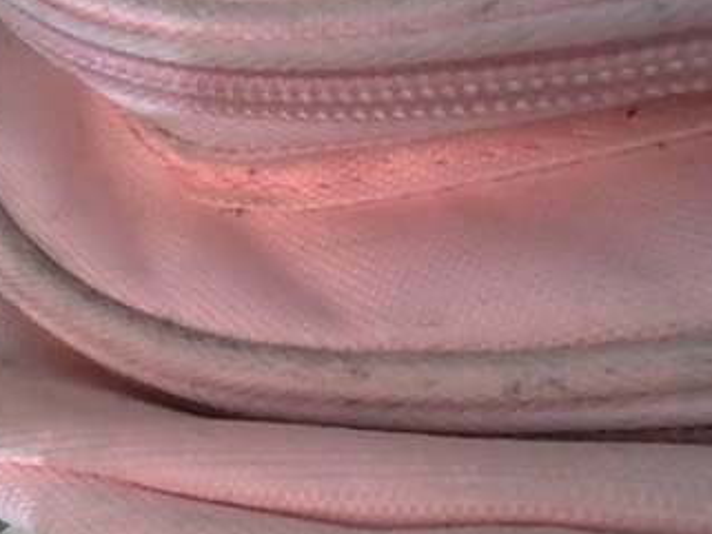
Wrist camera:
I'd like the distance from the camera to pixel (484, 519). 7.1cm
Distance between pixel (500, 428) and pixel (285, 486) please 2.2cm
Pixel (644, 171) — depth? 9.0cm
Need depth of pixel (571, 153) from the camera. 9.1cm
